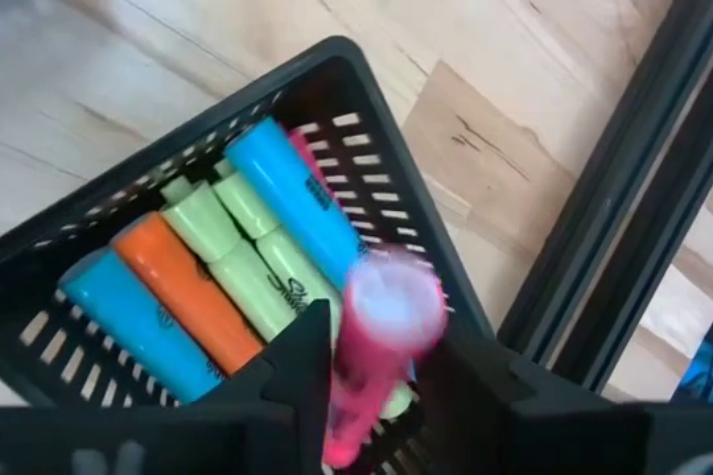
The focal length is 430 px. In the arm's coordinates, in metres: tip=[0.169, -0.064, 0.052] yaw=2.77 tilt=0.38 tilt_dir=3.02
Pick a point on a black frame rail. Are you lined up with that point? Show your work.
Black frame rail: at (619, 251)
Spot straight below the gripper: (316, 264)
Error right in the picture ≈ 0.192 m
Error up in the picture ≈ -0.023 m, after correcting for the viewing angle (in raw pixels, the point is above the landing spot)
Picture right, in the arm's axes = (cos(yaw), sin(yaw)) = (cos(2.77), sin(2.77)) = (-0.932, 0.363)
Picture up, in the arm's axes = (-sin(yaw), cos(yaw)) = (-0.363, -0.932)
Move = error right × picture right + error up × picture up = 0.192 × (-0.932, 0.363) + (-0.023) × (-0.363, -0.932) = (-0.171, 0.091) m
Goal = tip + move = (0.169, -0.064) + (-0.171, 0.091) = (-0.002, 0.027) m
Distance to move = √((-0.171)² + 0.091²) = 0.194 m
Lined up (within 0.02 m)? 0.194 ≥ 0.02, so no
